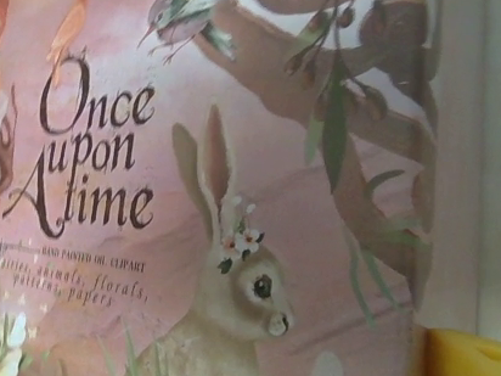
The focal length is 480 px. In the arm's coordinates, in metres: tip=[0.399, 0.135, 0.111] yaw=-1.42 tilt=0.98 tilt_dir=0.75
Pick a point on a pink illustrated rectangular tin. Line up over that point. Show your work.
Pink illustrated rectangular tin: pixel (161, 201)
Going straight down, the gripper lands at: (214, 355)
Offset right in the picture ≈ -0.013 m
Offset up in the picture ≈ 0.034 m
Picture right, in the arm's axes = (cos(yaw), sin(yaw)) = (cos(-1.42), sin(-1.42)) = (0.150, -0.989)
Picture up, in the arm's axes = (-sin(yaw), cos(yaw)) = (0.989, 0.150)
Move = offset right × picture right + offset up × picture up = -0.013 × (0.150, -0.989) + 0.034 × (0.989, 0.150) = (0.032, 0.018) m
Goal = tip + move = (0.399, 0.135) + (0.032, 0.018) = (0.431, 0.153) m
Length of the move = √(0.032² + 0.018²) = 0.037 m
Lined up to begin with (within 0.02 m)? 0.037 ≥ 0.02, so no
